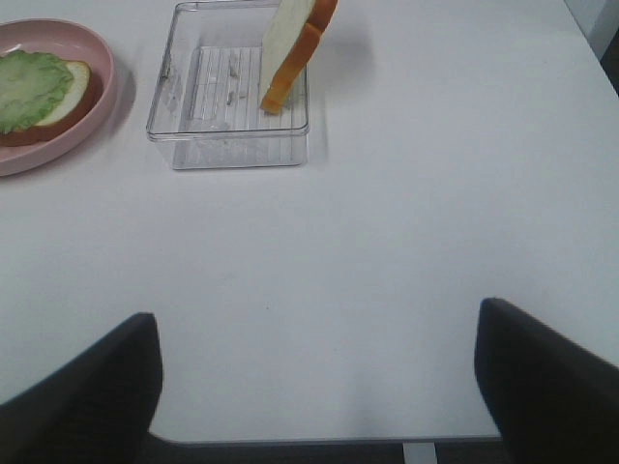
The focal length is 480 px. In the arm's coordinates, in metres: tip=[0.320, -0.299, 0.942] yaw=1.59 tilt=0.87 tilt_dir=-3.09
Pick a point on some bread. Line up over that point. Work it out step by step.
Bread: pixel (78, 101)
Spot straight below the gripper: (312, 427)
Error right in the image ~ -0.213 m
Error up in the image ~ 0.280 m
Image right, in the arm's axes = (cos(yaw), sin(yaw)) = (cos(1.59), sin(1.59)) = (-0.019, 1.000)
Image up, in the arm's axes = (-sin(yaw), cos(yaw)) = (-1.000, -0.019)
Move = error right * image right + error up * image up = -0.213 * (-0.019, 1.000) + 0.280 * (-1.000, -0.019) = (-0.276, -0.218) m
New position = tip + move = (0.320, -0.299) + (-0.276, -0.218) = (0.044, -0.517) m
Length of the move = sqrt((-0.276)**2 + (-0.218)**2) = 0.352 m
Already lined up (within 0.02 m)? 0.352 >= 0.02, so no
